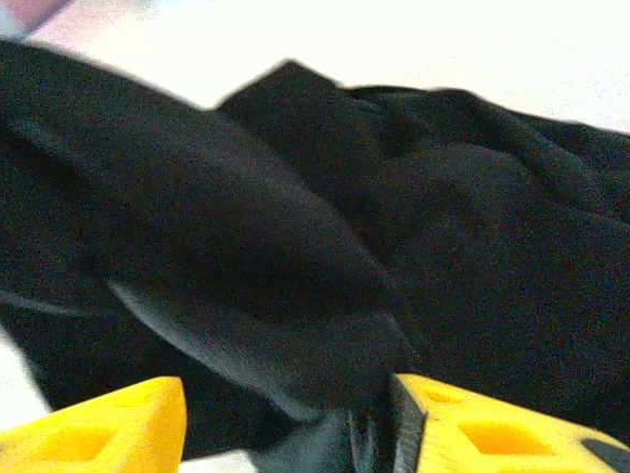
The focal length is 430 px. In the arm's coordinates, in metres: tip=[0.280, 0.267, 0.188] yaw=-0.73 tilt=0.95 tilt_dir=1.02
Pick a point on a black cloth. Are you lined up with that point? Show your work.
Black cloth: pixel (103, 217)
Going straight down, the gripper lands at: (359, 433)
Offset right in the image ~ -0.048 m
Offset up in the image ~ 0.048 m
Image right, in the arm's axes = (cos(yaw), sin(yaw)) = (cos(-0.73), sin(-0.73)) = (0.745, -0.667)
Image up, in the arm's axes = (-sin(yaw), cos(yaw)) = (0.667, 0.745)
Move = offset right * image right + offset up * image up = -0.048 * (0.745, -0.667) + 0.048 * (0.667, 0.745) = (-0.004, 0.068) m
Goal = tip + move = (0.280, 0.267) + (-0.004, 0.068) = (0.276, 0.335) m
Length of the move = sqrt((-0.004)**2 + 0.068**2) = 0.068 m
Lined up (within 0.02 m)? 0.068 >= 0.02, so no
